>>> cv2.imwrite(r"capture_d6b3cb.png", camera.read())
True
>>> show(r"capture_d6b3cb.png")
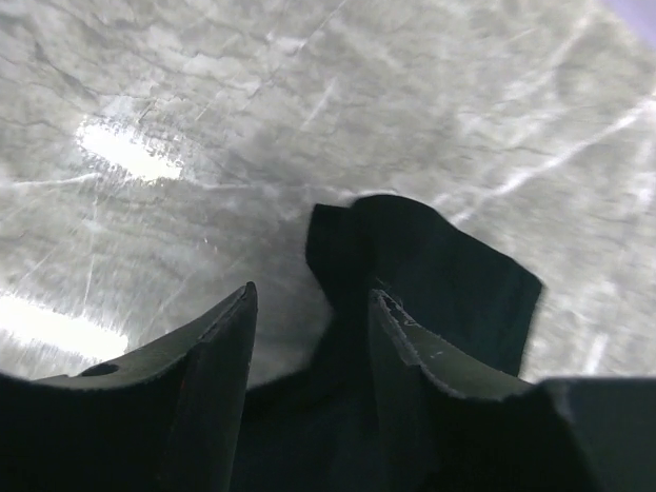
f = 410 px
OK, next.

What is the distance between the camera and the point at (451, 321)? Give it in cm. ~22.4 cm
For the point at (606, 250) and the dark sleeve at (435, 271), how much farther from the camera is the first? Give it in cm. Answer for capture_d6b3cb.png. ~4.1 cm
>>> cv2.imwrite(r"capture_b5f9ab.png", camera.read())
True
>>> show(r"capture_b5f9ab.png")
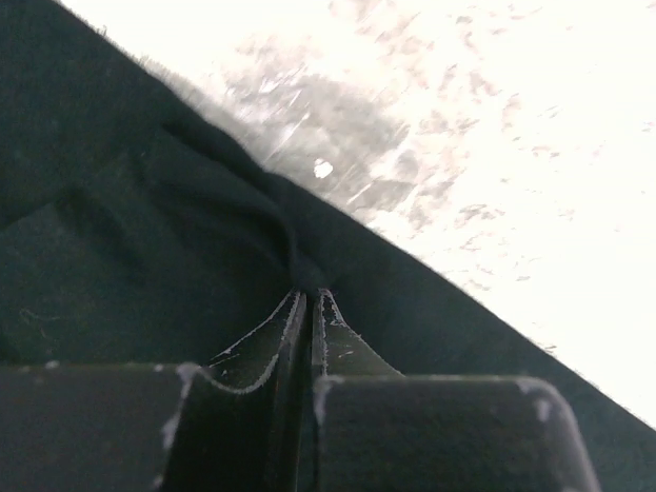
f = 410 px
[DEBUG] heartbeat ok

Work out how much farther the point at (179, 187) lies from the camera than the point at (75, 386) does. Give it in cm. ~11.2 cm
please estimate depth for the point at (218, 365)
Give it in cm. ~7.9 cm
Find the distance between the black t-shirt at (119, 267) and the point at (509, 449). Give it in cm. ~14.9 cm
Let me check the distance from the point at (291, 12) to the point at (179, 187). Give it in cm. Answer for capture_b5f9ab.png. ~7.0 cm
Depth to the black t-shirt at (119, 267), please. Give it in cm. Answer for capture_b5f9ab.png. ~14.9 cm
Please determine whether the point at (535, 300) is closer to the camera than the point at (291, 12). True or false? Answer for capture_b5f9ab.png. False
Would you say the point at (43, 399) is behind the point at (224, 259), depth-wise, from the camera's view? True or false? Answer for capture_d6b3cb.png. False
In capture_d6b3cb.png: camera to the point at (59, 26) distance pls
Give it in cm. ~15.9 cm
